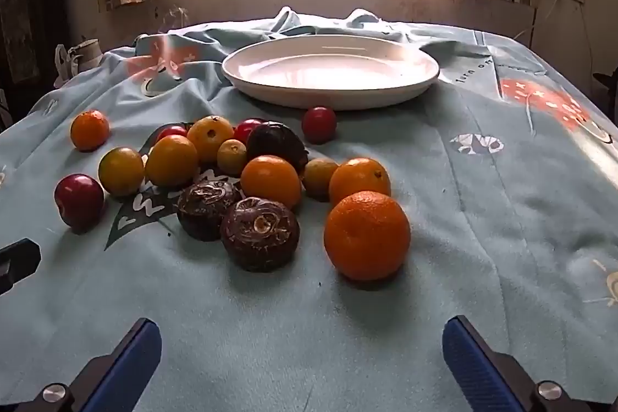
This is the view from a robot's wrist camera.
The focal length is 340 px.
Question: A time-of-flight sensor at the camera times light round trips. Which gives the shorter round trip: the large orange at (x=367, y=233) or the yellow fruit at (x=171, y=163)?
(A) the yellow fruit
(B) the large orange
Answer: B

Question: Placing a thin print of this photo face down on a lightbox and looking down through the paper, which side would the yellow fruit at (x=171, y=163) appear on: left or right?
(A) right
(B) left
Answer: A

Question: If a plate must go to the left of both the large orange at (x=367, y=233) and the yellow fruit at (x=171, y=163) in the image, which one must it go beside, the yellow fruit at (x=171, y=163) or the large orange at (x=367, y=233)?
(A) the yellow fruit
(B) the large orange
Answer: A

